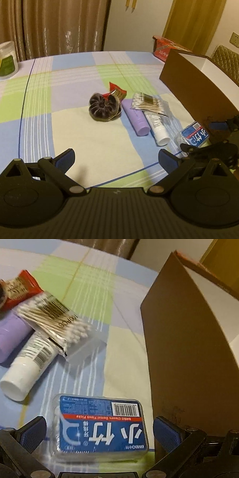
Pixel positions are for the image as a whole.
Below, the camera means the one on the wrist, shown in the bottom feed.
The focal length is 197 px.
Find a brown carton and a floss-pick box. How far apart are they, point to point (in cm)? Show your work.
Brown carton: at (190, 347), depth ~ 17.2 cm
Floss-pick box: at (101, 426), depth ~ 15.7 cm
Gap across the image ~ 10.9 cm
Depth gap = 17.2 - 15.7 = 1.5 cm
Straight-line distance = sqrt(gap across the image**2 + depth gap**2) = sqrt(10.9**2 + 1.5**2) = 11.0 cm
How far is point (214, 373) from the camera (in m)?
0.135
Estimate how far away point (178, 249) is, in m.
0.599
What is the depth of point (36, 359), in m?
0.178
